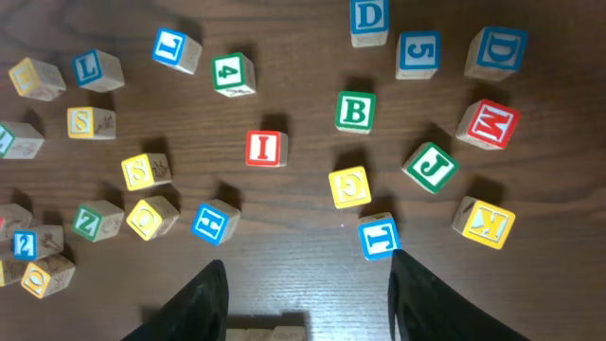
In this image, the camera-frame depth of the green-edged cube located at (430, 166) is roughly 0.242 m.
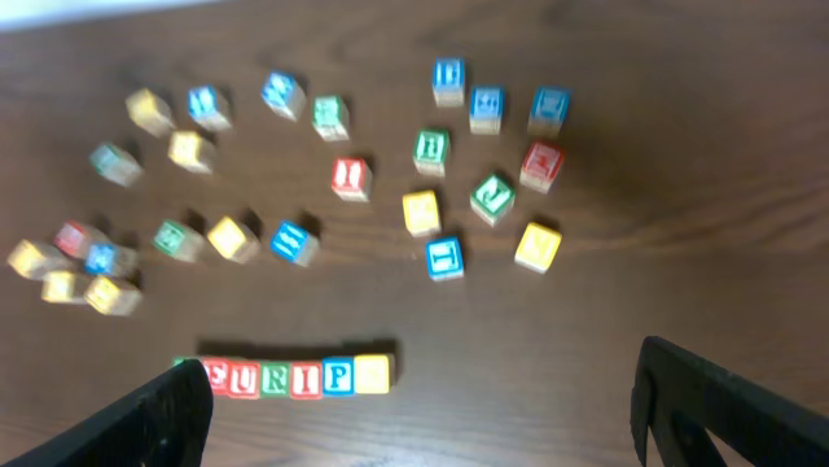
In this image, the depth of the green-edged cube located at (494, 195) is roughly 0.380 m.
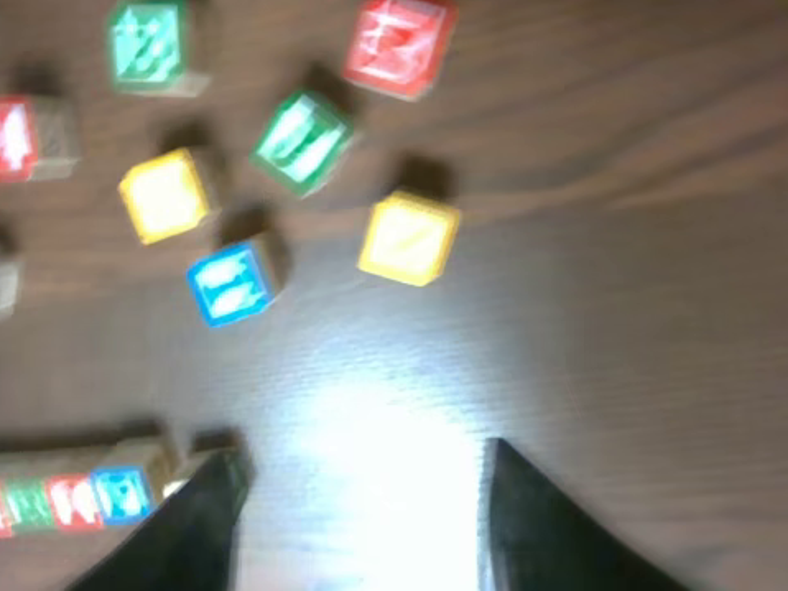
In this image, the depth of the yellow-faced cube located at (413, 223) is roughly 0.221 m.
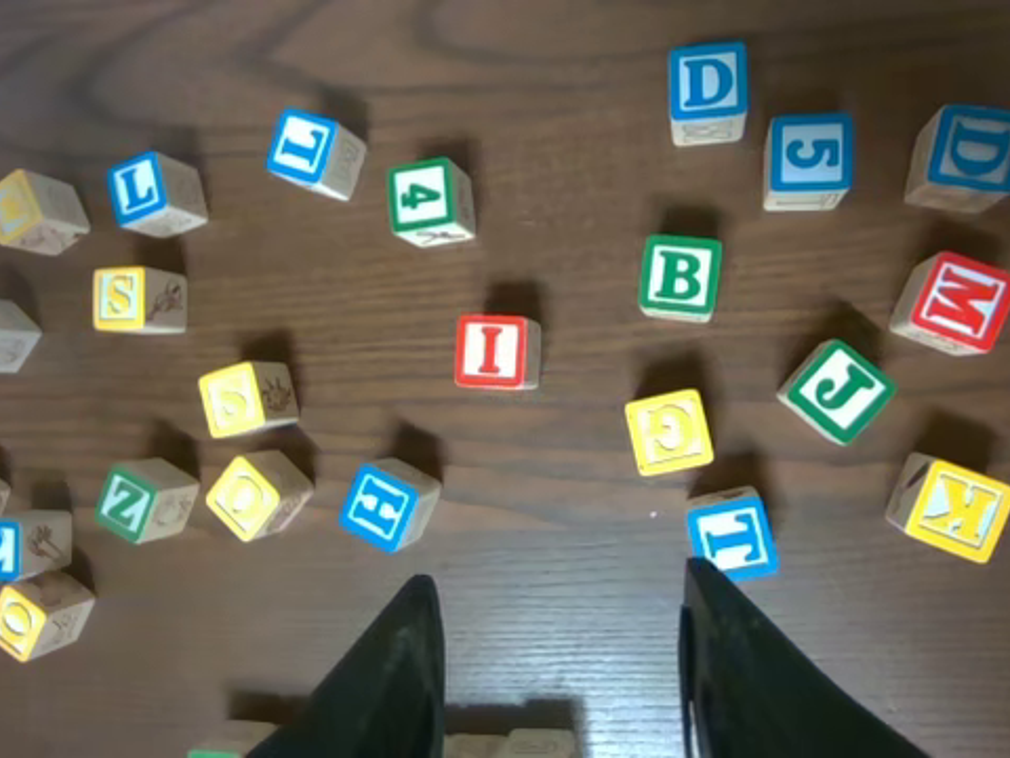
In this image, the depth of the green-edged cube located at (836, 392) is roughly 0.260 m.
